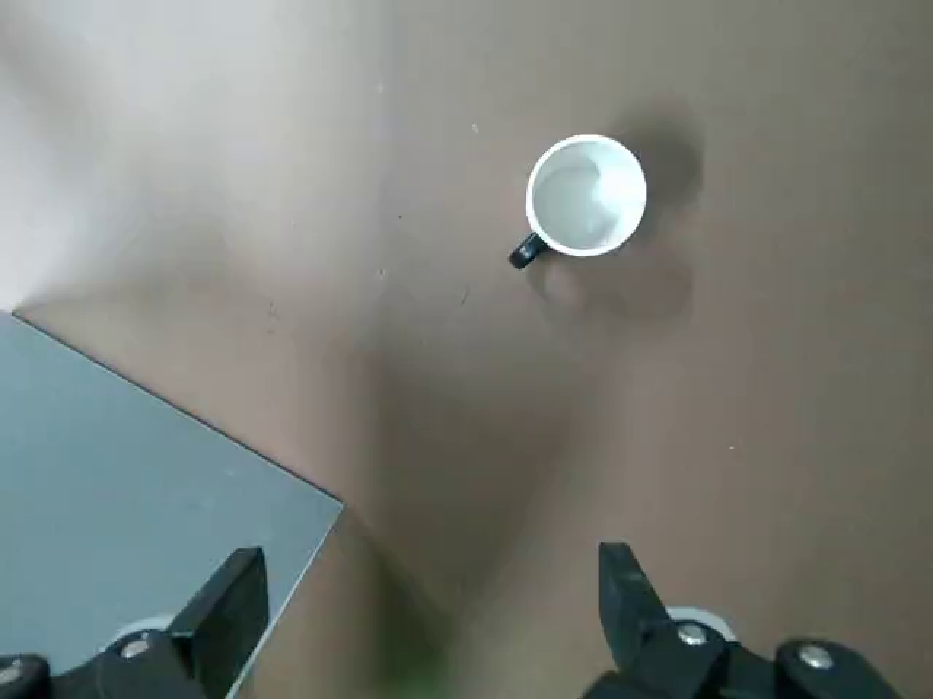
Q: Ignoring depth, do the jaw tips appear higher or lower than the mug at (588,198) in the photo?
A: lower
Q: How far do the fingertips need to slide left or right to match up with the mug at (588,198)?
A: right 119 mm
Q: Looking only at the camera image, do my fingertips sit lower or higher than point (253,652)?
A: higher
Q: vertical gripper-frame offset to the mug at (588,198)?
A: up 154 mm
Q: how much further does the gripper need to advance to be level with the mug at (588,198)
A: 393 mm
